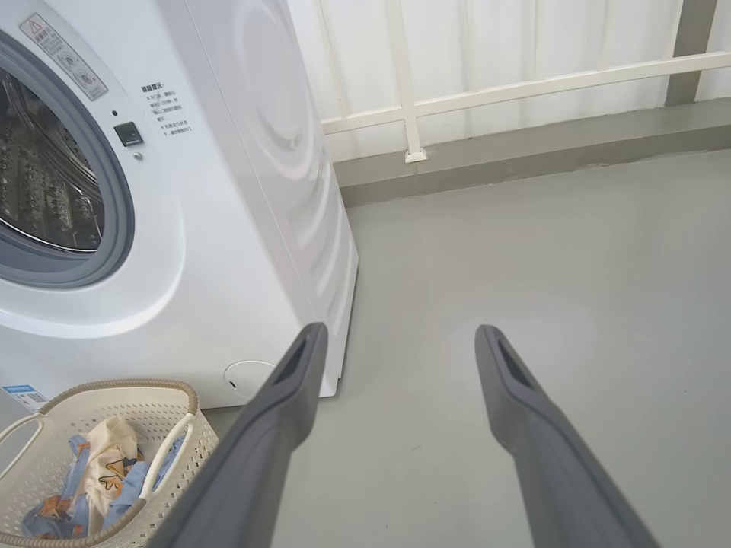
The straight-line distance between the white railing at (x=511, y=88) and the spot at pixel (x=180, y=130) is 99.5 cm.
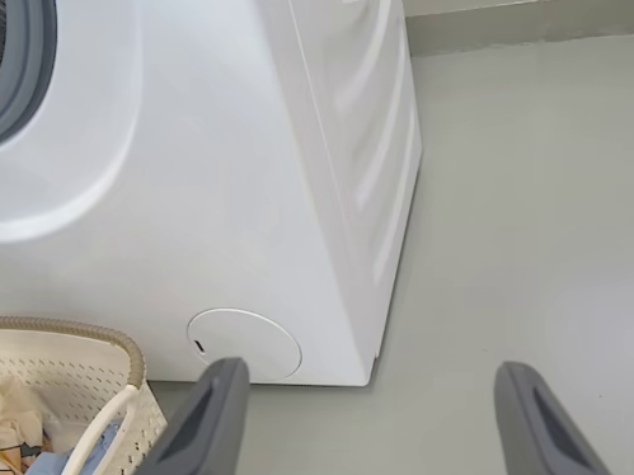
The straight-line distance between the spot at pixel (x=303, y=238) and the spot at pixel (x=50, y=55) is 20.4 cm.
